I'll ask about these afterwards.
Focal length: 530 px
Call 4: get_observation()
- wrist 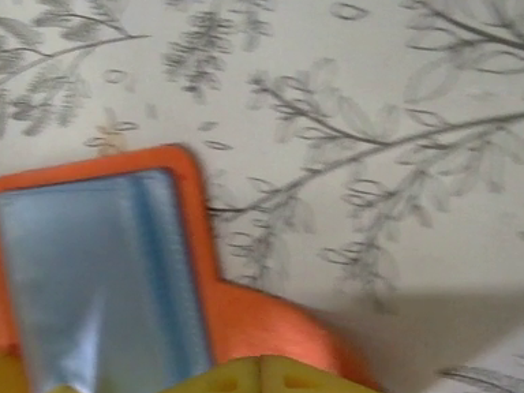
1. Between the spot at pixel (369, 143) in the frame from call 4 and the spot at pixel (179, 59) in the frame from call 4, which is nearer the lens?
the spot at pixel (369, 143) in the frame from call 4
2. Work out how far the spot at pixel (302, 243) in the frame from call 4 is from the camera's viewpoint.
approximately 10.0 centimetres
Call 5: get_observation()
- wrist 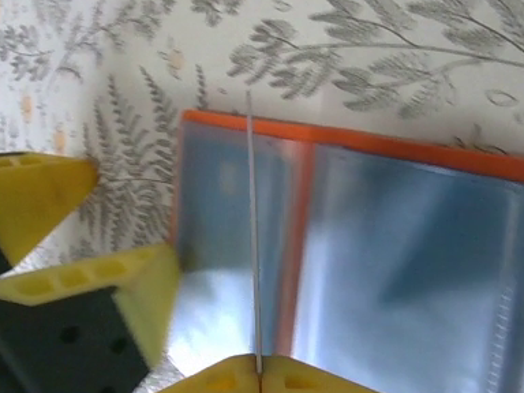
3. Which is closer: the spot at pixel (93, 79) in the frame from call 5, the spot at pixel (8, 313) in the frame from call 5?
the spot at pixel (8, 313) in the frame from call 5
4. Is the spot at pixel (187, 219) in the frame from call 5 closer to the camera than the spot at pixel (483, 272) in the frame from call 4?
no
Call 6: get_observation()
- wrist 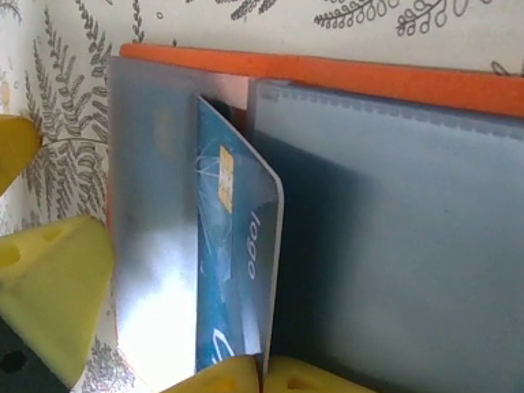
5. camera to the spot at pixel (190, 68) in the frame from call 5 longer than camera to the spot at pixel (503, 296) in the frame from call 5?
yes
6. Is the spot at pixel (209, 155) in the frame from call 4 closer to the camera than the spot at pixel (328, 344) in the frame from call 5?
yes
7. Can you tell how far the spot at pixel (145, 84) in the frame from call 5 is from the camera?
approximately 23.4 centimetres
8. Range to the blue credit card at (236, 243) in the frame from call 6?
approximately 10.4 centimetres
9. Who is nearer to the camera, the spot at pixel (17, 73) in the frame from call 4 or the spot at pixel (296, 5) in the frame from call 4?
the spot at pixel (296, 5) in the frame from call 4
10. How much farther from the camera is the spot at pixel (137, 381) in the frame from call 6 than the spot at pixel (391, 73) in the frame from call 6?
approximately 9.2 centimetres
